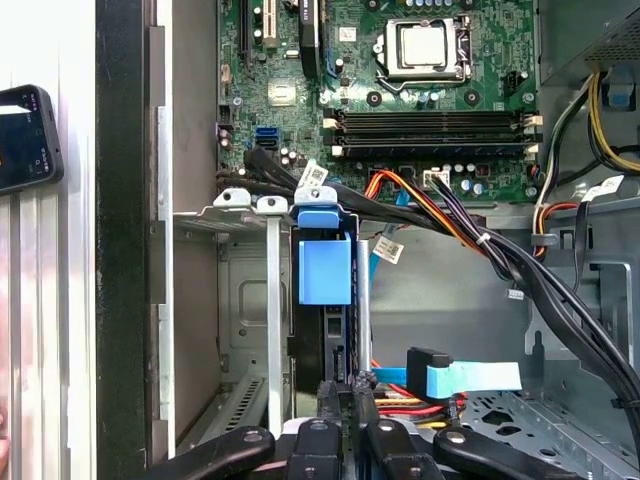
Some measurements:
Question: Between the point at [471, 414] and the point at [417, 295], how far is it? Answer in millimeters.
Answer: 93mm.

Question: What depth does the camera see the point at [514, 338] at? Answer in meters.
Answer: 0.316m.

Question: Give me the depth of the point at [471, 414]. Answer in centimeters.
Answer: 27.4cm.

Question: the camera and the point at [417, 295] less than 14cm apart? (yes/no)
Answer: No.

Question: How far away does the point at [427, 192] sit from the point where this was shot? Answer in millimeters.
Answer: 299mm.

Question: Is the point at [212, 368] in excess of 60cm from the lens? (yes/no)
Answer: No.

